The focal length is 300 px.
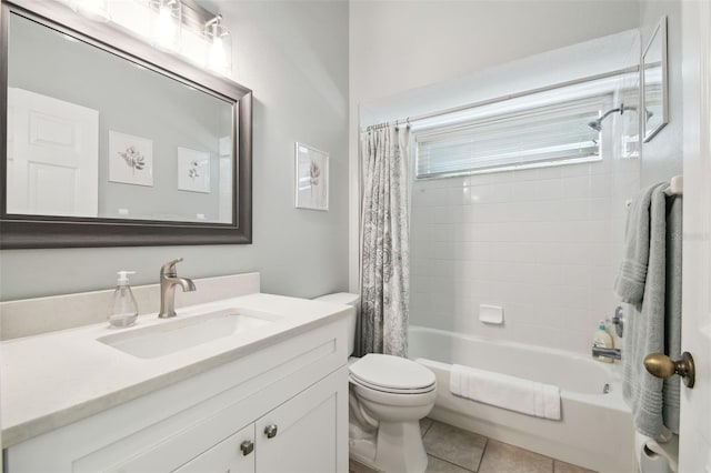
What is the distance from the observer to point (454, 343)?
248 centimetres

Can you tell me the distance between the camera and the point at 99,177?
3.26 ft

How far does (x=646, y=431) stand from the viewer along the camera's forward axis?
853 millimetres

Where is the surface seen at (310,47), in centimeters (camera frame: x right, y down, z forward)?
(-28, -118, 189)

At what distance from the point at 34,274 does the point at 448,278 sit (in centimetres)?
247

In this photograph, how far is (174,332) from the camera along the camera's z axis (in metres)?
1.02

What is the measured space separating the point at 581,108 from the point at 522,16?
0.87m

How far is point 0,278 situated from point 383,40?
2272 mm

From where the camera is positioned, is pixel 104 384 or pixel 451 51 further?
pixel 451 51

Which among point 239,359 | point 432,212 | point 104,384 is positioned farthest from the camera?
point 432,212

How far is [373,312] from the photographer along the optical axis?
2072mm

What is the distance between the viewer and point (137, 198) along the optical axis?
42.8 inches

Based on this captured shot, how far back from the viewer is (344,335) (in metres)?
1.19

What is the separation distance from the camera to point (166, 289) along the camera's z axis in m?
1.05

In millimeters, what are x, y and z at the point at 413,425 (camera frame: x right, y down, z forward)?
(293, 950, 1519)

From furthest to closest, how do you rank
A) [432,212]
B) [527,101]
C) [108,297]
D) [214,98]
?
[432,212], [527,101], [214,98], [108,297]

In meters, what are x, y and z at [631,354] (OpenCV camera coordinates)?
(0.97, 0.42, 1.06)

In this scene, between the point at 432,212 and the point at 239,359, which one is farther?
the point at 432,212

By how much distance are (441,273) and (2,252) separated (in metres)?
2.52

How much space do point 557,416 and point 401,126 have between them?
1903mm

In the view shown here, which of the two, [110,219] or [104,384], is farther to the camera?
[110,219]

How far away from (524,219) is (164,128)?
2.34 metres

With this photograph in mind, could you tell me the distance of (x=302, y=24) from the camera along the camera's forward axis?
183cm
